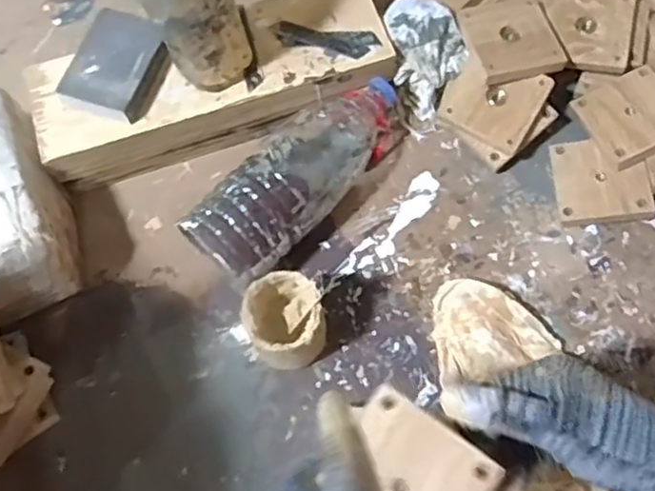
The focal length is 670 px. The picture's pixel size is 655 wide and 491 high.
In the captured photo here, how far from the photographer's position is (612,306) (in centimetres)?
59.6

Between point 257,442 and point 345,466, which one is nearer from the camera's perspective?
point 345,466

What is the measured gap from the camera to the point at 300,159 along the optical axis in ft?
1.919

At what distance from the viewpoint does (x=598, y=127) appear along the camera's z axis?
619 millimetres

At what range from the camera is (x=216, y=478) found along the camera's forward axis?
560mm

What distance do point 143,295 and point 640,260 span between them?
45.8cm

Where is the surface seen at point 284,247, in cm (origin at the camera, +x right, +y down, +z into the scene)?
(-3.7, 0.0, 57.9)

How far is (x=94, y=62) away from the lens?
600mm

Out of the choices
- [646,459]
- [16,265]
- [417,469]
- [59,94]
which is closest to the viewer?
[646,459]

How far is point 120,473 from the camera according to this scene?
0.568 meters

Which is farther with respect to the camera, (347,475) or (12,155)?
(12,155)

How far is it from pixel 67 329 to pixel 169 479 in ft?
0.543

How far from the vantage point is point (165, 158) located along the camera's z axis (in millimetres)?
650

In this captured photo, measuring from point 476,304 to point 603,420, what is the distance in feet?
0.740

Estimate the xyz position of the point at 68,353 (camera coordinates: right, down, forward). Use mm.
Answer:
(-230, 94, 609)

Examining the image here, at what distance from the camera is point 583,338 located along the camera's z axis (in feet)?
1.927

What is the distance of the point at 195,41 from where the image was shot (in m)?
0.546

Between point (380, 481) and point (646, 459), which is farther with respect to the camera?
point (380, 481)

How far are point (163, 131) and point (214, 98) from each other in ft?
0.186

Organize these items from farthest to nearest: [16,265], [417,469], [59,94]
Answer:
[59,94] → [16,265] → [417,469]

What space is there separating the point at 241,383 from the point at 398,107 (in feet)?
1.027

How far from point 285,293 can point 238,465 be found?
0.143m

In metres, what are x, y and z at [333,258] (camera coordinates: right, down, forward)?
(0.006, 0.010, 0.632)
